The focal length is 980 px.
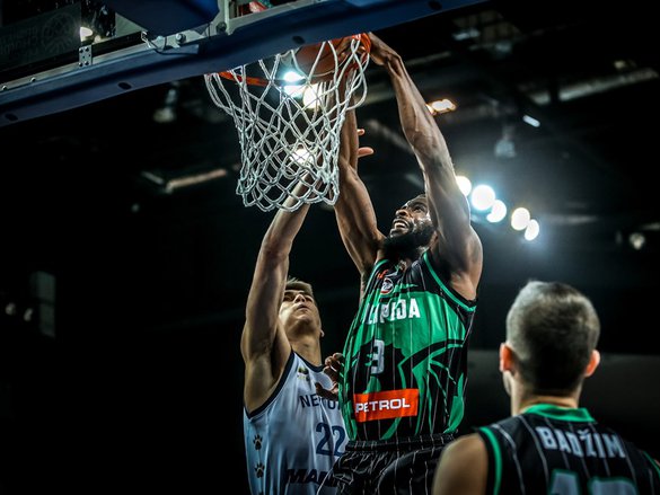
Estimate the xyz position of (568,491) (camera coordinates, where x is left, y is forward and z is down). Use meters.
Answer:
(-0.56, 2.32, 0.58)

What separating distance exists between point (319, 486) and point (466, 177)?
14.3ft

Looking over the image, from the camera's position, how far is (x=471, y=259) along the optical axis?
12.9ft

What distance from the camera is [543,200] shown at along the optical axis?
913 centimetres

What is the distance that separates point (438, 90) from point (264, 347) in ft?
13.7

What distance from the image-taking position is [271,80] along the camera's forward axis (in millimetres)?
3887

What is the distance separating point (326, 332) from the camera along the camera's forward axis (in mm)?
9869

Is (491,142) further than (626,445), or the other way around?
(491,142)

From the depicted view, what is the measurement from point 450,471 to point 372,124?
7.17m

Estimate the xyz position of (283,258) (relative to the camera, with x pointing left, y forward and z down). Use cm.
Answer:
(22, 466, 5)

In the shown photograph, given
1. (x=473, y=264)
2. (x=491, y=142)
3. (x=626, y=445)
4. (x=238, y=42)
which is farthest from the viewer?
(x=491, y=142)

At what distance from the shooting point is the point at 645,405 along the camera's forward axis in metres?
9.00

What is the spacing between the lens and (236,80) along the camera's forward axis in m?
4.03

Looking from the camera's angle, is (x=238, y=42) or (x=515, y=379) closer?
(x=515, y=379)

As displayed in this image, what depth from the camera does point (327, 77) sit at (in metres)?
4.09

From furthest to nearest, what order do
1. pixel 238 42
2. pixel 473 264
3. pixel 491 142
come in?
pixel 491 142 → pixel 473 264 → pixel 238 42

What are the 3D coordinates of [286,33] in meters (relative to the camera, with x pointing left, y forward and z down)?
(0.15, 3.29, -0.72)

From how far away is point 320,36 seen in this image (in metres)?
3.28

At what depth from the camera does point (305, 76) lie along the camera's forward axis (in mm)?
3961

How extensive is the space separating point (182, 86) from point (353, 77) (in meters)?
4.33

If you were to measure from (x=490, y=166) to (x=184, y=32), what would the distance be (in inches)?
220

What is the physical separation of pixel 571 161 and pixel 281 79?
18.2ft

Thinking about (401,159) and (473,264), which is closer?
(473,264)
